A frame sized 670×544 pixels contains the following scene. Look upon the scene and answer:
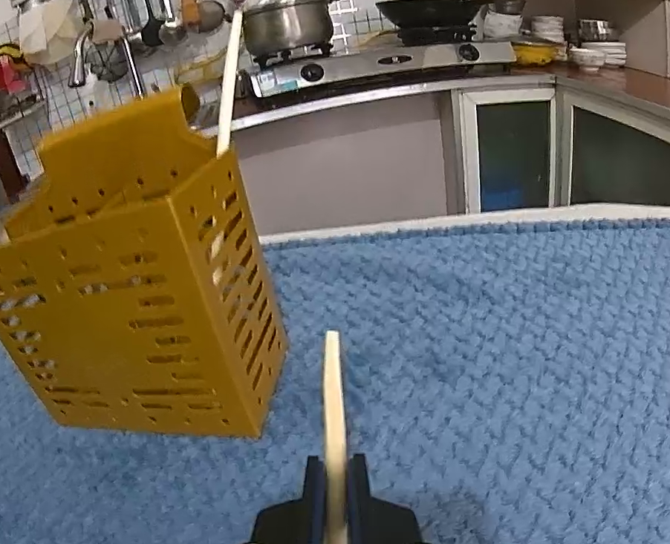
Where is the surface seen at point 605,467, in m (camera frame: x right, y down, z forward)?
(0.123, 0.083, 0.166)

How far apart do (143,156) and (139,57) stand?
1366 mm

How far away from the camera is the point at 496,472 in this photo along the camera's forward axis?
0.18 meters

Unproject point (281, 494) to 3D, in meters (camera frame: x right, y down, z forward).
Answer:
(-0.024, 0.100, 0.189)

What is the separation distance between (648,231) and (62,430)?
18.88 inches

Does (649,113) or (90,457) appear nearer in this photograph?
(90,457)

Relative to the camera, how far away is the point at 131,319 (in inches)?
7.51

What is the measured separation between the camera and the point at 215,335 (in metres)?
0.19

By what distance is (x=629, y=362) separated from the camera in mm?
216

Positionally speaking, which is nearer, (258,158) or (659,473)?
(659,473)

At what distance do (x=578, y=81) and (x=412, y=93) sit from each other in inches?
17.31

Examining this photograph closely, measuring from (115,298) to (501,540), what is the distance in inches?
7.59

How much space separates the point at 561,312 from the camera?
0.863 feet

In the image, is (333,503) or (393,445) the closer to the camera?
(333,503)

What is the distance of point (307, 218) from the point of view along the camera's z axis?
122.7 cm

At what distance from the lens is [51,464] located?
0.22m

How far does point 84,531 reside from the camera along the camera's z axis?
18.0 centimetres

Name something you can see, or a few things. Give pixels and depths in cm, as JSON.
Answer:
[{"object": "flat-sided pale chopstick", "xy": [336, 530], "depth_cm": 10.5}, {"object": "holder", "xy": [131, 307], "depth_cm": 18.8}]
